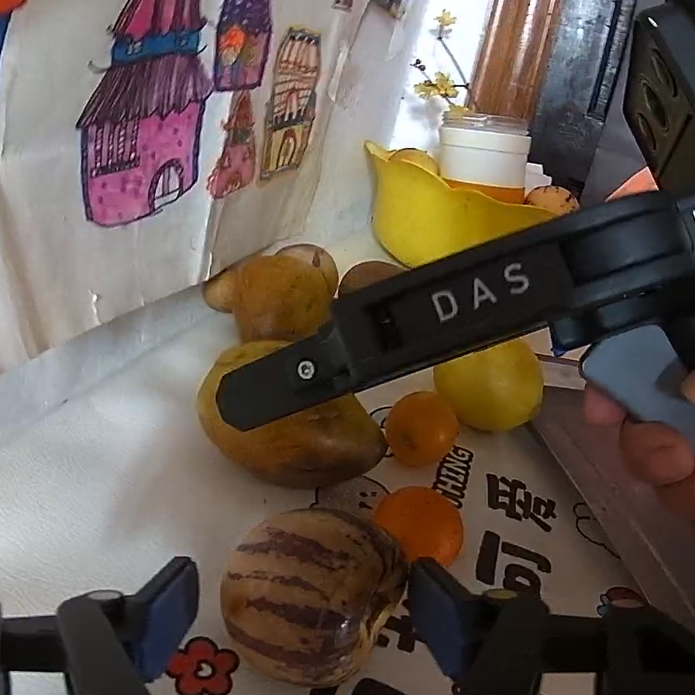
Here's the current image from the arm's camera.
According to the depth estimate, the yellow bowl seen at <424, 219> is 445 mm from the camera.
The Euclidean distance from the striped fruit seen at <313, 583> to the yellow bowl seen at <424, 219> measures 388 mm.
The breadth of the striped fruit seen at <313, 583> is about 42 mm.
